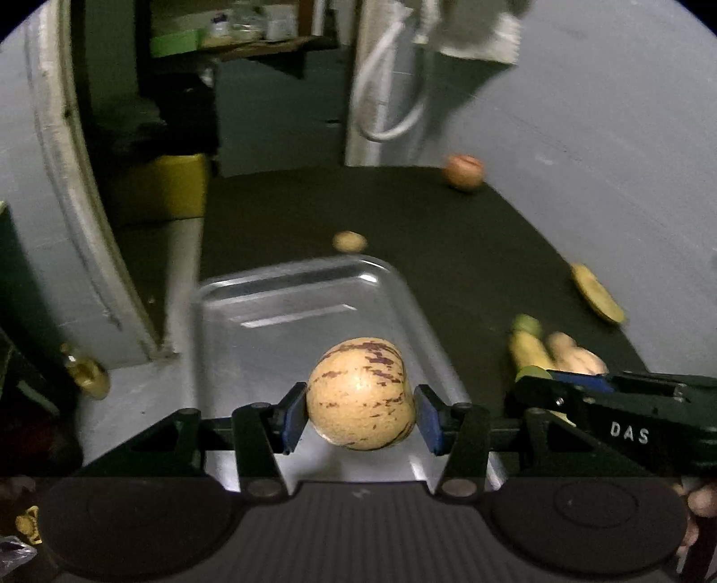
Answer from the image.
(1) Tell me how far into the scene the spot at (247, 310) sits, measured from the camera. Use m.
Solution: 0.294 m
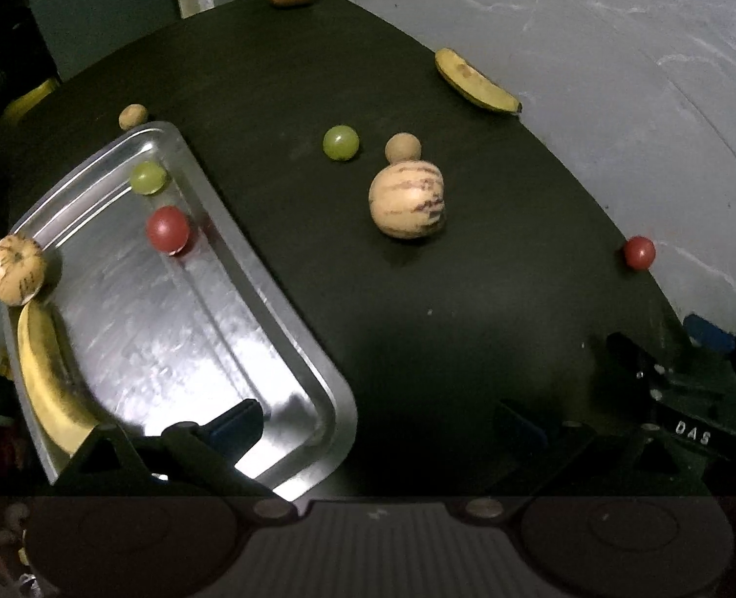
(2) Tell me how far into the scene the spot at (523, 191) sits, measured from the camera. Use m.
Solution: 0.273 m
